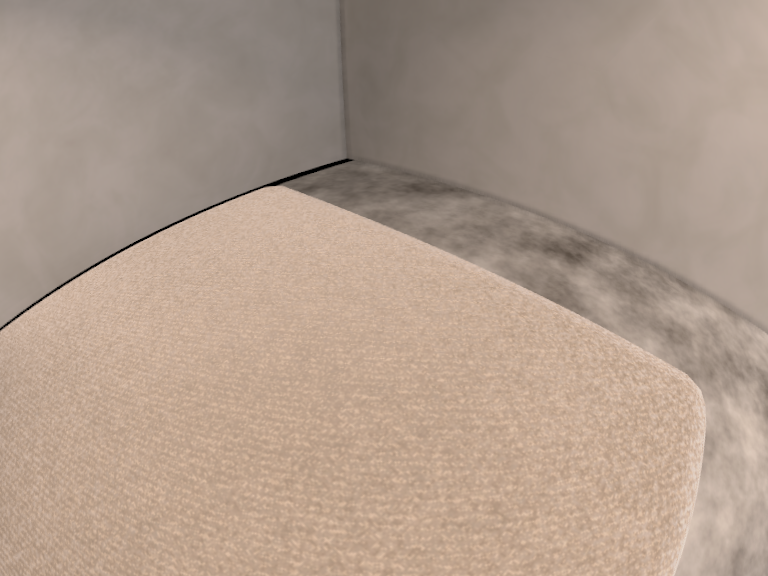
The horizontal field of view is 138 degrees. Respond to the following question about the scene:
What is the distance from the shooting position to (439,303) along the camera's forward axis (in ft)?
0.771

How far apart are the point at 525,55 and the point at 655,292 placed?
1213 millimetres

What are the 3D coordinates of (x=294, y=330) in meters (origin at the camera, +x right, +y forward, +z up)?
(-0.062, 0.215, -0.029)

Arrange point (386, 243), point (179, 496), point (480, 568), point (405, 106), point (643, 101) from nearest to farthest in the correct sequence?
point (480, 568)
point (179, 496)
point (386, 243)
point (643, 101)
point (405, 106)

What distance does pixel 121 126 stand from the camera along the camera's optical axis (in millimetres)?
1093

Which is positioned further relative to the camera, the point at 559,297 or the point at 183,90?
the point at 183,90

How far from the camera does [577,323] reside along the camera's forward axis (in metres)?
0.214

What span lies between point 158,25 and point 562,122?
2078 millimetres

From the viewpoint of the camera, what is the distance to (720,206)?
30.97 inches

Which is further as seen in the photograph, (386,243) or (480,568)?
(386,243)

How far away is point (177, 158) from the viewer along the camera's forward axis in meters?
1.422

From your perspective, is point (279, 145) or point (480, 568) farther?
point (279, 145)

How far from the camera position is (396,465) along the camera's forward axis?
0.140 m

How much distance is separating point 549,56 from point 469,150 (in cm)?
69.8

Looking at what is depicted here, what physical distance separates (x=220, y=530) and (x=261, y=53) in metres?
2.135

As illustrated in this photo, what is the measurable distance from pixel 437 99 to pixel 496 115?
0.375m

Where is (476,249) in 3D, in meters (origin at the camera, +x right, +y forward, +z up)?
(0.370, 1.238, 0.154)

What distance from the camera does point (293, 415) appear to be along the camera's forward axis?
0.533 feet

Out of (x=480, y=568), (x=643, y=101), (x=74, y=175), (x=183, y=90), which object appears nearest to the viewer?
(x=480, y=568)

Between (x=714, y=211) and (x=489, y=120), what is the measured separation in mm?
1204

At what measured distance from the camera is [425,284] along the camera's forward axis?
253mm

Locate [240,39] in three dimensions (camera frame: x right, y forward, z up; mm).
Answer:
(-824, 1317, 1428)

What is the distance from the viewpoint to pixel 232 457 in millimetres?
139
